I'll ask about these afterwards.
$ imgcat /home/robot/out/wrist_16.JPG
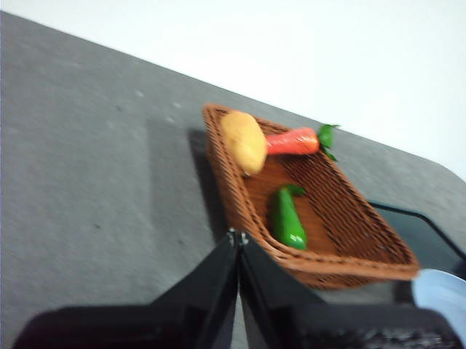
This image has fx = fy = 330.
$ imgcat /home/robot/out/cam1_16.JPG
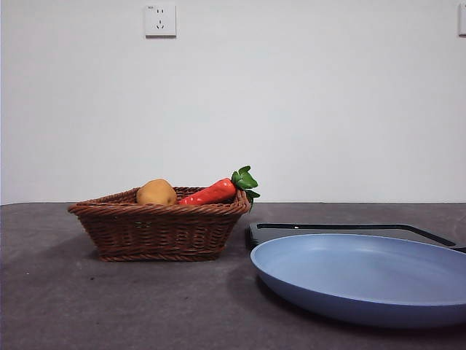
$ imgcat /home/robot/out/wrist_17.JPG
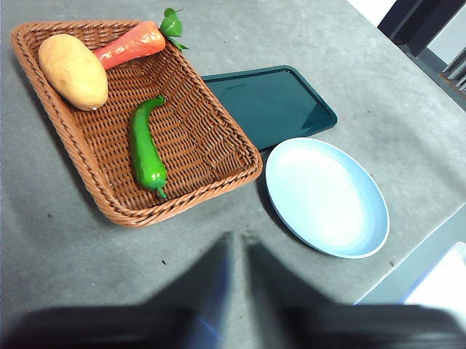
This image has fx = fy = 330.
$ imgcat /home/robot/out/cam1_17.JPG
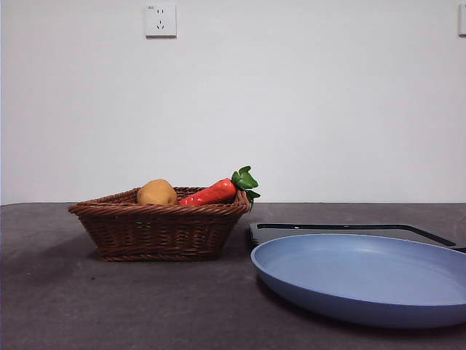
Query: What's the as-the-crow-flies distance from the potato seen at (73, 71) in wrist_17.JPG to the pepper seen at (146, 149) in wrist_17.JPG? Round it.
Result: ~0.11 m
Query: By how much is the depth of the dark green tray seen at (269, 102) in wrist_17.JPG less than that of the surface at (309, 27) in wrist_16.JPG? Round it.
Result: 0.16 m
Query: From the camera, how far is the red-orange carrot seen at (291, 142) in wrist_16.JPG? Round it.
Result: ~0.48 m
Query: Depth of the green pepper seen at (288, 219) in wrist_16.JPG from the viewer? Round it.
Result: ~0.33 m
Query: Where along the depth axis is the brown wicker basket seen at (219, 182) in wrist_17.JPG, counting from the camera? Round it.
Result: ~0.35 m
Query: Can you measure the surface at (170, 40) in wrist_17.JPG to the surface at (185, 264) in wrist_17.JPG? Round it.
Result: ~0.30 m
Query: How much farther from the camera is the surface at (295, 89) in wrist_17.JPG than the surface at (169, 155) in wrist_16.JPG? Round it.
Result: 0.20 m
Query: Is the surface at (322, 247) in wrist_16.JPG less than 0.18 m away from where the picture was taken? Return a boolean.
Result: false
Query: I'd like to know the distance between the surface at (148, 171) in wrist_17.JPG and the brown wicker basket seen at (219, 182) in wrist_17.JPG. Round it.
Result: ~0.08 m
